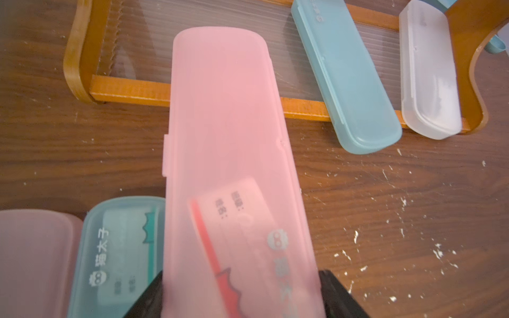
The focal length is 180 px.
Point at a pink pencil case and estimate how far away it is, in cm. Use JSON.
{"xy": [239, 266], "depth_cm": 8.9}
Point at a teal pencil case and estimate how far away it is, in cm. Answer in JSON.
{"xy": [366, 125], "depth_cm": 19.8}
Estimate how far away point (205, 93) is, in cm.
12.1
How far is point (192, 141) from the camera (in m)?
0.11
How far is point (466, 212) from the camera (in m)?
0.26
